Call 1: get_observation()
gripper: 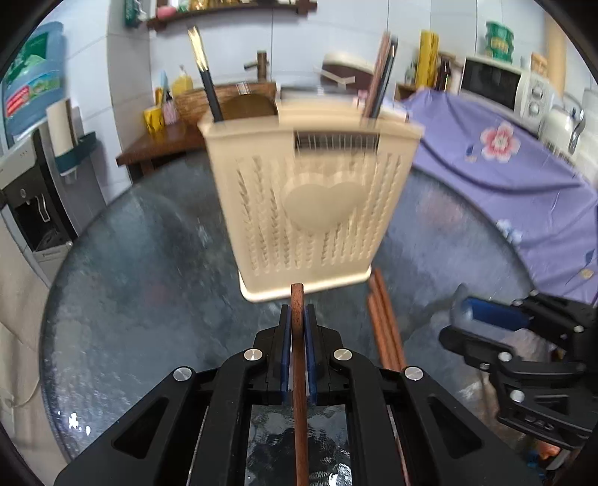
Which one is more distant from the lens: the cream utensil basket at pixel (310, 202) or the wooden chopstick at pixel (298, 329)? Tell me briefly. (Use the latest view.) Looks like the cream utensil basket.
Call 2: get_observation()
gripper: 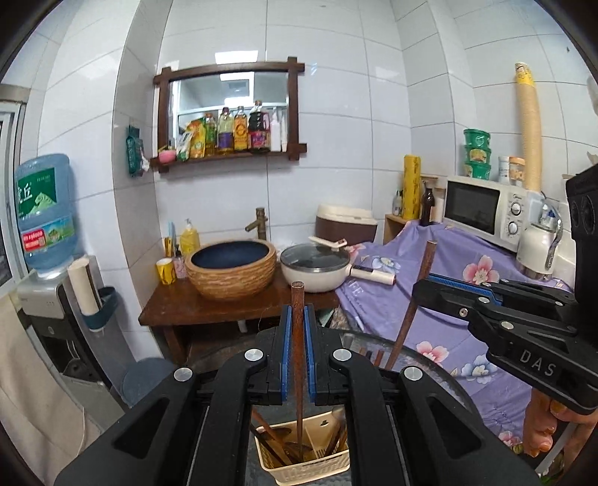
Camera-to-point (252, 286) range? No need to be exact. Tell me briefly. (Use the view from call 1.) The depth is 20 cm.
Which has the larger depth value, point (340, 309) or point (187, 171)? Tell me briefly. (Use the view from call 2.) It would be point (187, 171).
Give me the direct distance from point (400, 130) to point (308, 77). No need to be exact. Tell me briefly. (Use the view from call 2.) approx 63 cm
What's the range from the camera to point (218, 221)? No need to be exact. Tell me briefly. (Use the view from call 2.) Looks like 112 cm.
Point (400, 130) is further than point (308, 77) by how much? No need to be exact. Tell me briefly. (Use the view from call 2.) Around 20 cm, I think.
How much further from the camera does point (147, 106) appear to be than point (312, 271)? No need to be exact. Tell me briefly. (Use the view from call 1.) Depth difference is 51 cm.
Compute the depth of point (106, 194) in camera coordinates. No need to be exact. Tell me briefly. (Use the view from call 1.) Maybe 67 cm.
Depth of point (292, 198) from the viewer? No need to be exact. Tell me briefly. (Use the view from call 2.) I'd estimate 117 cm.
